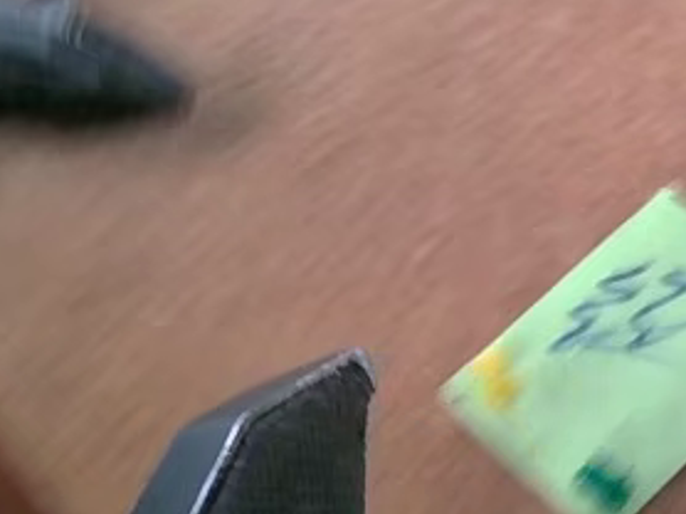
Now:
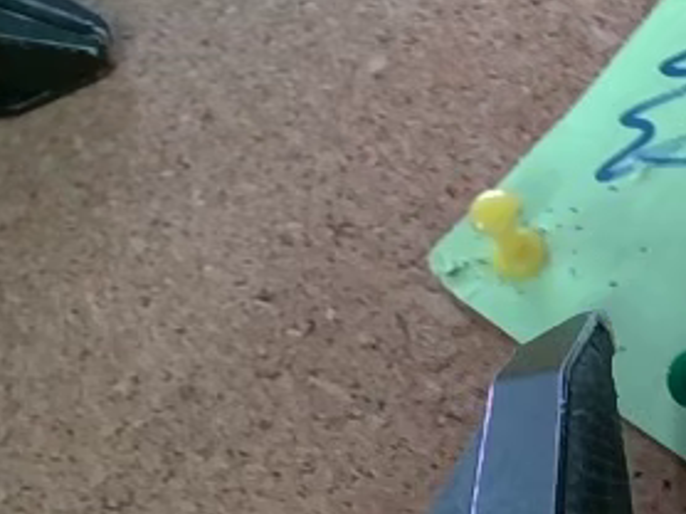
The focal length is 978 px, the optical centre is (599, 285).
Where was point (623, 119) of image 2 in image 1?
[570, 313]
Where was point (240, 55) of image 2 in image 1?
[327, 233]
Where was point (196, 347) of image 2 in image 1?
hidden
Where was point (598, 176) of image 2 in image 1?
[551, 349]
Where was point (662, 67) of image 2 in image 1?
[600, 284]
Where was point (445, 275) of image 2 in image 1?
[448, 402]
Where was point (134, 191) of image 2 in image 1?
[255, 316]
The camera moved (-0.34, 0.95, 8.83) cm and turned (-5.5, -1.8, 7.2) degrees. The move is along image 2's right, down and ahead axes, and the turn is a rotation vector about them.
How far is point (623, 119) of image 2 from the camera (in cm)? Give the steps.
Match in image 1: (570, 313)
Lens distortion: small
Without the rotation = (570, 313) rotated by (5.5, 1.8, -7.2) degrees = (598, 221)
Shift in y = 221 - 119 = 102 px
Pixels from centre = 221 - 285 = -64 px
Depth = (focal length × move down - pixels from centre × move ahead) / shift = (978 × 0.95 - (-64) × 8.83) / 102 = (929.1 - (-565.12)) / 102 = 1494.22 / 102 = 14.6 cm
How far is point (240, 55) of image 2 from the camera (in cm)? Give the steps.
Match in image 1: (327, 233)
Lens distortion: small
Without the rotation = (327, 233) rotated by (5.5, 1.8, -7.2) degrees = (347, 172)
Shift in y = 172 - 55 = 117 px
Pixels from centre = 172 - 285 = -113 px
Depth = (focal length × move down - pixels from centre × move ahead) / shift = (978 × 0.95 - (-113) × 8.83) / 117 = (929.1 - (-997.79)) / 117 = 1926.89 / 117 = 16.5 cm
